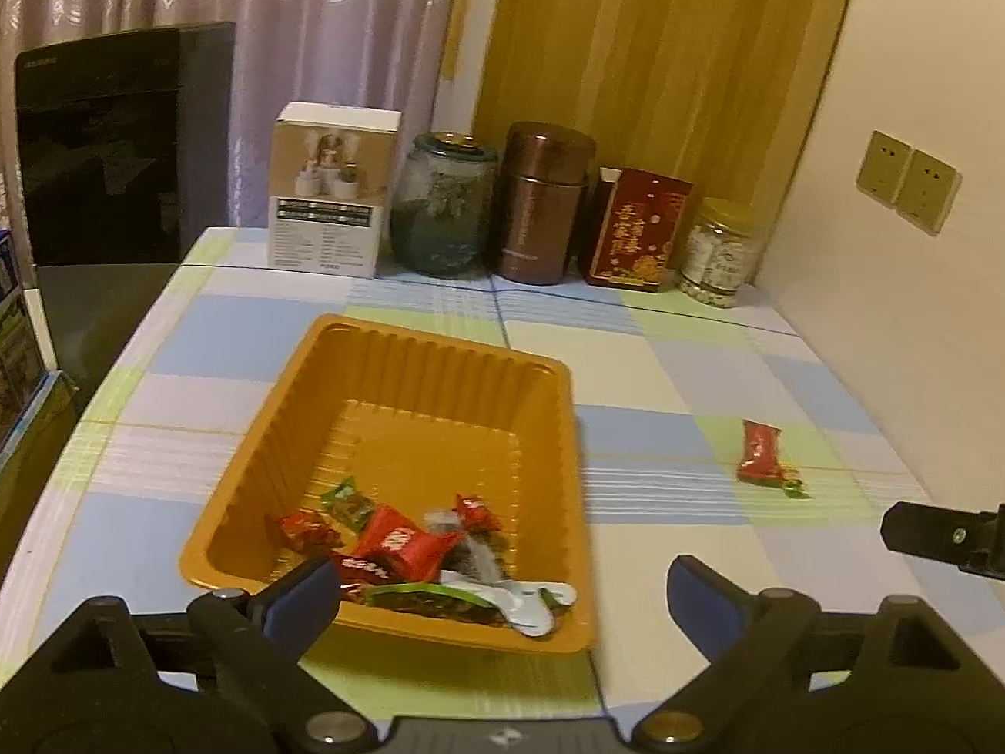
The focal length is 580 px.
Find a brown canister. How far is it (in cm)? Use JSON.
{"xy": [547, 159], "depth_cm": 62.8}
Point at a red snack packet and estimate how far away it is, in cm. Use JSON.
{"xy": [393, 541], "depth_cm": 33.4}
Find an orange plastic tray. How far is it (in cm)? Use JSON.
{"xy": [423, 417], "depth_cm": 48.0}
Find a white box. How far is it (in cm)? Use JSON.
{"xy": [329, 183], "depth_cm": 56.8}
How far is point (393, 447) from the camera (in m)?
0.444
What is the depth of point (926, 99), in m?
0.487
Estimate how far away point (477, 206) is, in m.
0.649
